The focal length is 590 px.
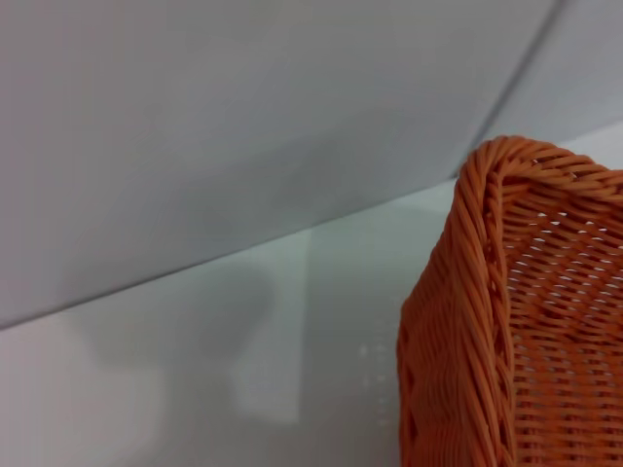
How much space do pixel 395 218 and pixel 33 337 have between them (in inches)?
8.91

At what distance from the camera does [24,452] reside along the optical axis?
28.7 centimetres

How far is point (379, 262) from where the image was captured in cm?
37.4

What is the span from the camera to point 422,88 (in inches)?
11.81

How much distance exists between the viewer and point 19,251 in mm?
265

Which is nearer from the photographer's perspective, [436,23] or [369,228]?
[436,23]

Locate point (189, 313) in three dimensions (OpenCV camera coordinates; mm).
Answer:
(-65, 44, 333)

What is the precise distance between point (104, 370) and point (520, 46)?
0.275 m

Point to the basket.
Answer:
(507, 322)

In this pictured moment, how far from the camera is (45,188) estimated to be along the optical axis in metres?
0.234

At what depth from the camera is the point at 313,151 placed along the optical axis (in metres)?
0.304

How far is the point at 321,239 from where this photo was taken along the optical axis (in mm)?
374

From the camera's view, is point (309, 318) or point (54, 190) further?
point (309, 318)

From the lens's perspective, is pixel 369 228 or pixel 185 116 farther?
pixel 369 228

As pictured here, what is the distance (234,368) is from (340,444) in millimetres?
69

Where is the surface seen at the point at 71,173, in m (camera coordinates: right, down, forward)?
(-0.091, -0.024, 0.233)

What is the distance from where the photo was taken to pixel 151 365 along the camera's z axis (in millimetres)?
316

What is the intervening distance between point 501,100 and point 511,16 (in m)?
0.080
